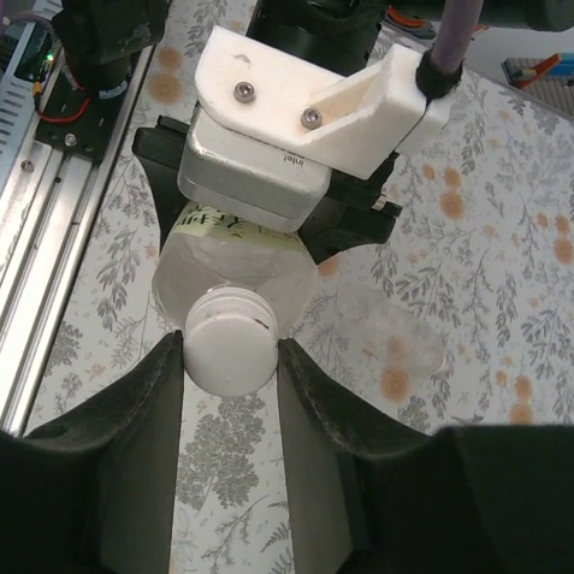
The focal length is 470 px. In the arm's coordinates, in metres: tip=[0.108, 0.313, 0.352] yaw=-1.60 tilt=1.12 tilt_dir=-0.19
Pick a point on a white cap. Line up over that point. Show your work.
White cap: at (230, 339)
Going straight down, the gripper lands at: (231, 347)
Gap right in the picture ≈ -0.002 m
Gap up in the picture ≈ 0.002 m
Picture right, in the arm's axes = (cos(yaw), sin(yaw)) = (cos(-1.60), sin(-1.60)) = (-0.029, -1.000)
Picture up, in the arm's axes = (-sin(yaw), cos(yaw)) = (1.000, -0.029)
Move = gap right × picture right + gap up × picture up = -0.002 × (-0.029, -1.000) + 0.002 × (1.000, -0.029) = (0.002, 0.002) m
Target = tip + move = (0.108, 0.313) + (0.002, 0.002) = (0.110, 0.315) m
Distance to move = √(0.002² + 0.002²) = 0.003 m
Already lined up (within 0.02 m)? 0.003 < 0.02, so yes
